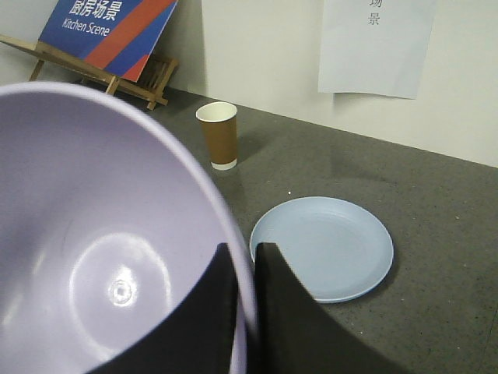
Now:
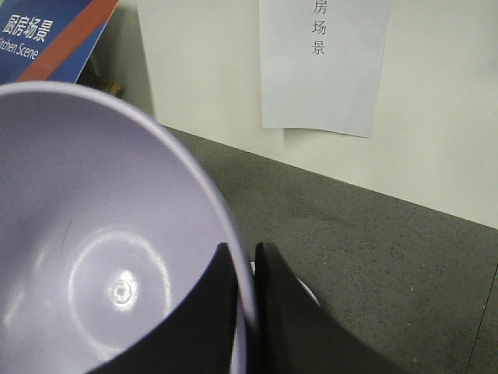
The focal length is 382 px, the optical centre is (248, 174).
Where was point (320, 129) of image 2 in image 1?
[368, 94]
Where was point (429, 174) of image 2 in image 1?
[467, 129]
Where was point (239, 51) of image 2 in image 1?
[296, 25]
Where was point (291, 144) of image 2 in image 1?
[339, 108]
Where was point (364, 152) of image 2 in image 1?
[408, 112]
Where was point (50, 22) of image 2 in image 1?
[120, 3]
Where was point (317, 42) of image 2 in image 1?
[373, 14]
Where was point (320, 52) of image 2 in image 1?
[375, 23]
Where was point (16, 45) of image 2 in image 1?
[85, 24]
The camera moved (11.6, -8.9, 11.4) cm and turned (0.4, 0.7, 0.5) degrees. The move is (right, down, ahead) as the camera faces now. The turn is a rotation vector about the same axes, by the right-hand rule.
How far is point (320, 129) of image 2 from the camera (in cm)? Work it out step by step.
In image 1: (368, 94)
Lens distortion: small
Without the rotation = (368, 94) rotated by (-0.4, -0.7, -0.5) degrees = (362, 96)
Parallax in x = 362 - 320 = 42 px
Pixels from centre = 362 - 248 = 114 px
Depth = (focal length × move right - pixels from centre × move ahead) / parallax = (382 × 11.6 - 114 × 11.4) / 42 = (4431.2 - 1299.6) / 42 = 3131.6 / 42 = 74.6 cm
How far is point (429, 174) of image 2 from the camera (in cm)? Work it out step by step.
In image 1: (467, 129)
Lens distortion: small
Without the rotation = (467, 129) rotated by (-0.4, -0.7, -0.5) degrees = (460, 130)
Parallax in y = 130 - 174 = -44 px
Pixels from centre = 130 - 174 = -44 px
Depth = (focal length × move down - pixels from centre × move ahead) / parallax = (382 × (-8.9) - (-44) × 11.4) / (-44) = (-3399.8 - (-501.6)) / (-44) = -2898.2 / (-44) = 65.9 cm
